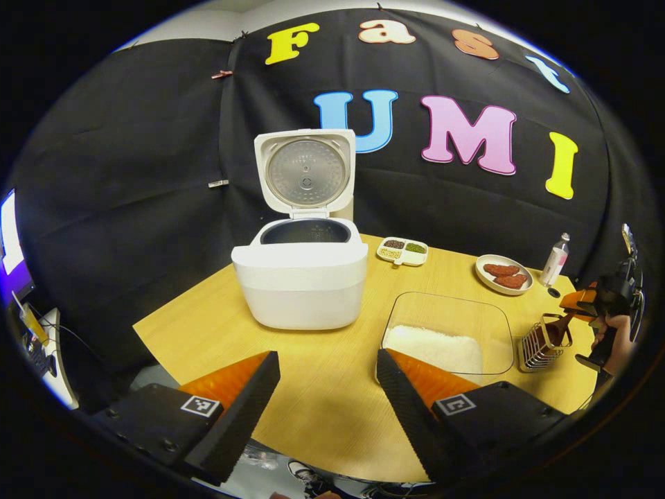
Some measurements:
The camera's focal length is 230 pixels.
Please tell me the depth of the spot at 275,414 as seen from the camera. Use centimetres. approximately 23.8 centimetres
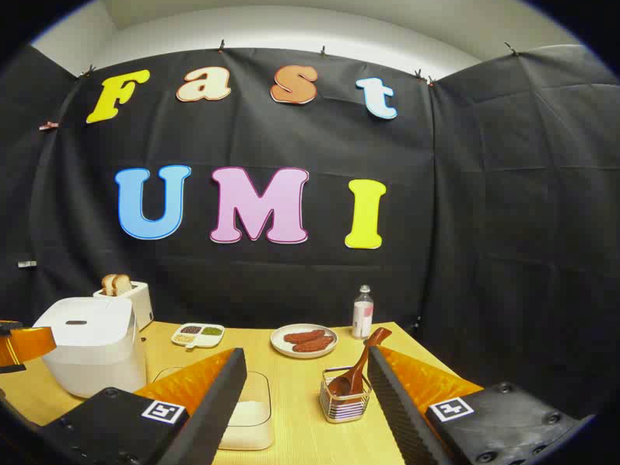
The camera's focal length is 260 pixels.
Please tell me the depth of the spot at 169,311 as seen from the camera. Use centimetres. approximately 81.1 centimetres
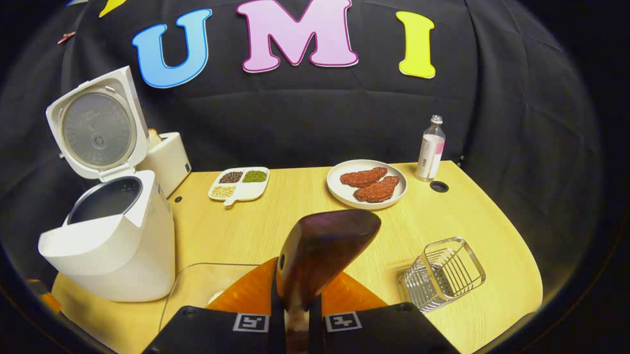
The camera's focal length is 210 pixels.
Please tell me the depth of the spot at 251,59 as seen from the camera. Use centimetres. approximately 50.9 centimetres
